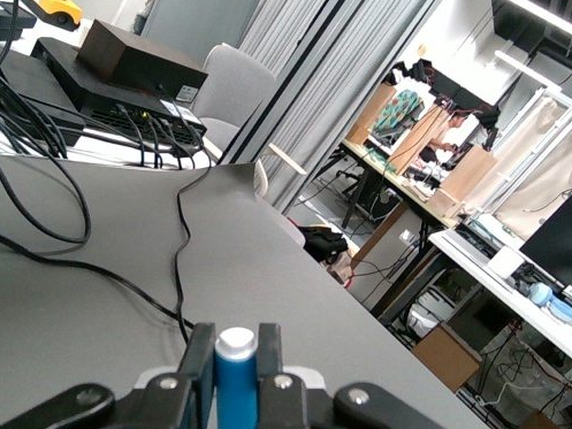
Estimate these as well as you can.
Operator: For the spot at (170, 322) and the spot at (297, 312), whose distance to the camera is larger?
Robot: spot at (297, 312)
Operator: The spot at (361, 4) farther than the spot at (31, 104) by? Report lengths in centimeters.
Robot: 18.3
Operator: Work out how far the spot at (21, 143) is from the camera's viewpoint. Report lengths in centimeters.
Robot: 48.0
